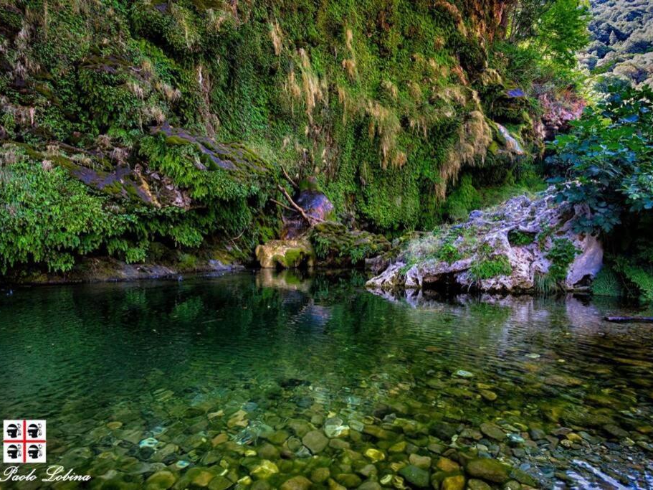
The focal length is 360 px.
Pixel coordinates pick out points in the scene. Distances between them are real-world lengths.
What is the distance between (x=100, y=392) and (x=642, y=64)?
197 ft

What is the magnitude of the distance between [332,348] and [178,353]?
151 cm

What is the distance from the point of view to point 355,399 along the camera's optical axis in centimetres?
255

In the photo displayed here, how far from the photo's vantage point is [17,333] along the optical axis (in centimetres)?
394

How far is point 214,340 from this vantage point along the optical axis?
3.90 metres

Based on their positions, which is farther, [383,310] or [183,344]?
[383,310]

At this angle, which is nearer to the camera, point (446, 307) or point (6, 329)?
point (6, 329)

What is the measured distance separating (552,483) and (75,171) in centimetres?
987

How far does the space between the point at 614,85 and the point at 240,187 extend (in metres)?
8.55

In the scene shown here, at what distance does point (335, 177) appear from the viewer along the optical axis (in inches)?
654

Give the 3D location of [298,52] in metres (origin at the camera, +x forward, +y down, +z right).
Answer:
(14.48, -7.71, -1.13)

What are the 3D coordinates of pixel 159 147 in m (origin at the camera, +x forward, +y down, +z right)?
(9.56, -2.59, -4.44)

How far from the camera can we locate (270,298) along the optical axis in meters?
6.52

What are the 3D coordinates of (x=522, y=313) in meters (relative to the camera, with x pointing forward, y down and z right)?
(5.43, 1.02, 2.93)

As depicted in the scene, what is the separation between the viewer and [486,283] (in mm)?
7573

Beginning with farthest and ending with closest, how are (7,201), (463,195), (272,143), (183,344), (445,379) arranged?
(463,195) → (272,143) → (7,201) → (183,344) → (445,379)

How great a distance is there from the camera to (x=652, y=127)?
6408mm

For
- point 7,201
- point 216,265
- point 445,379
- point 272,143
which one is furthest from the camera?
point 272,143

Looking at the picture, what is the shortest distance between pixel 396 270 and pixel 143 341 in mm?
6073

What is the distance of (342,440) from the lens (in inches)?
80.2

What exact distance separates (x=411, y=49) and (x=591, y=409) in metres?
19.9

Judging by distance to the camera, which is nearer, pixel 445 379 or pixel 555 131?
pixel 445 379

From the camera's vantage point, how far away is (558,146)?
22.0ft
